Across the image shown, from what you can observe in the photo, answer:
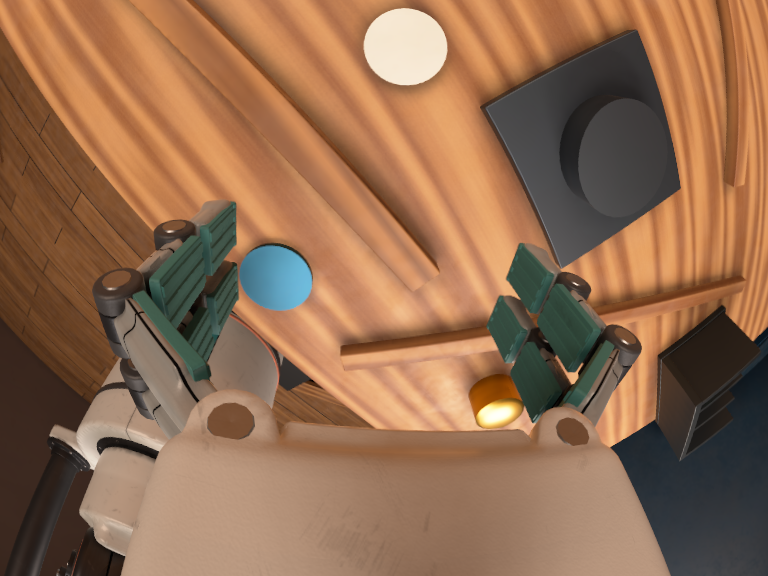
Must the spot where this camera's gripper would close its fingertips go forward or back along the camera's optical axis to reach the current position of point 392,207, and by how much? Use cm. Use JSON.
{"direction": "forward", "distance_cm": 21.1}

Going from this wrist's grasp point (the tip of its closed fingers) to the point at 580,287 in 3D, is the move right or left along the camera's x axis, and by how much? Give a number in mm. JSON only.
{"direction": "right", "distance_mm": 77}

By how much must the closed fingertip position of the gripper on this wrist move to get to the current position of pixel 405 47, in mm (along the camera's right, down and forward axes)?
(23, -209, 113)

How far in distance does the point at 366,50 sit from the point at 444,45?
0.234 ft

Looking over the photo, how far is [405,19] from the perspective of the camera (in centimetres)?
24.6

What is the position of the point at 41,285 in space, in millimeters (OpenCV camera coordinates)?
(-1887, -14, 1253)

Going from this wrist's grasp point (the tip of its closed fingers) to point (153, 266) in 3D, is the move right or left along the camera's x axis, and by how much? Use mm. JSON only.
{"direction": "left", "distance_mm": 61}

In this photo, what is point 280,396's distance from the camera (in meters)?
1.724

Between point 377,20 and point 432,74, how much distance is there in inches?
2.84

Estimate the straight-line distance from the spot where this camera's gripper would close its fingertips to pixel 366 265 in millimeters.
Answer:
249

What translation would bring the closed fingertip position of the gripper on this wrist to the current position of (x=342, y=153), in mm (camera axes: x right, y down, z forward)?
(-37, -124, 173)

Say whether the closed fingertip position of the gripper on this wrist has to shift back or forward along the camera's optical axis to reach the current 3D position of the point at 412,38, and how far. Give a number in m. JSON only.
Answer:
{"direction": "forward", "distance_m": 0.108}

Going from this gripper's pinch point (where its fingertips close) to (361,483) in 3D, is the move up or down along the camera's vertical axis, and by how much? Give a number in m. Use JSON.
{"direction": "down", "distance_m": 0.035}

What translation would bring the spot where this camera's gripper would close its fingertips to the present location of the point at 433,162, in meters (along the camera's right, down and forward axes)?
(0.054, -0.119, 0.187)

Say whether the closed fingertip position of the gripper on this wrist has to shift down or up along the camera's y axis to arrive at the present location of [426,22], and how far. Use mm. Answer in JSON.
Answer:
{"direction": "up", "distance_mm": 231}

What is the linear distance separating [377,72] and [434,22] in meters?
0.073

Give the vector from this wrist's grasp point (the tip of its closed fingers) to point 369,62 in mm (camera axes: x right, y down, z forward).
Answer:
(-9, -195, 119)

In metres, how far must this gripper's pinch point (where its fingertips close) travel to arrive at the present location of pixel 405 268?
0.225

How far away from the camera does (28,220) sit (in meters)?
1.054

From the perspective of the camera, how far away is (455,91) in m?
0.296
